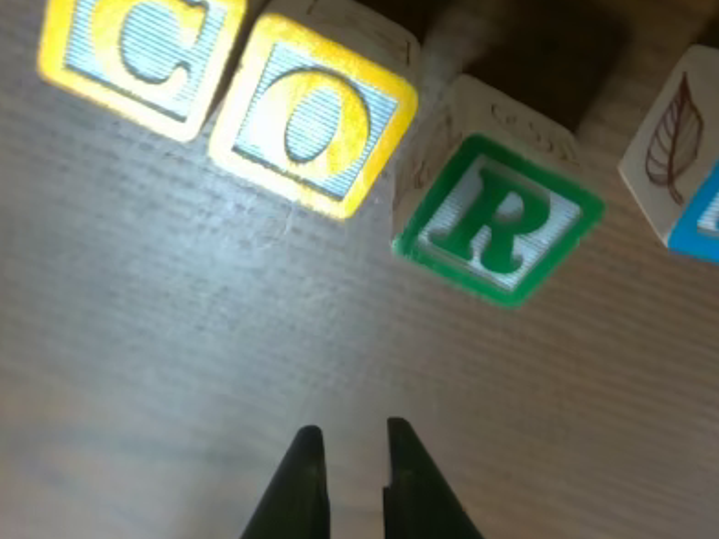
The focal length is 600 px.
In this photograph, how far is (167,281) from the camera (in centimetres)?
16.6

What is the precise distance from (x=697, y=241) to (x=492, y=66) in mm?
52

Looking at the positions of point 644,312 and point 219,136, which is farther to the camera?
point 644,312

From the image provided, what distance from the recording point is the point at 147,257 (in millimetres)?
161

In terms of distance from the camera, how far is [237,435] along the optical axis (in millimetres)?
205

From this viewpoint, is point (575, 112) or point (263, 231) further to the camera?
point (263, 231)

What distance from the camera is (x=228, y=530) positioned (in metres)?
0.244

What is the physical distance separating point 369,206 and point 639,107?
6.3 cm

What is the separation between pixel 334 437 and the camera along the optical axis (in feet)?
0.662

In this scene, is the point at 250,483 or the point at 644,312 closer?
the point at 644,312

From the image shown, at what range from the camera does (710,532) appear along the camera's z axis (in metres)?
0.218

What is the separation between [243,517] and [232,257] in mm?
129

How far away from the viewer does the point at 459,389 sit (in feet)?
0.600

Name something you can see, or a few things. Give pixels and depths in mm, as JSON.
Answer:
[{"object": "blocks", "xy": [140, 32], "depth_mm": 94}]

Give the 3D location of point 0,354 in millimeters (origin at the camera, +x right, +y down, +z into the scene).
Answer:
(-117, 28, 190)

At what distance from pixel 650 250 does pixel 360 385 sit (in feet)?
0.295

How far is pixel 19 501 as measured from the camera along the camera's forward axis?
9.61 inches

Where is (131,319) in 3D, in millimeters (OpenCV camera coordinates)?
(-68, 15, 176)
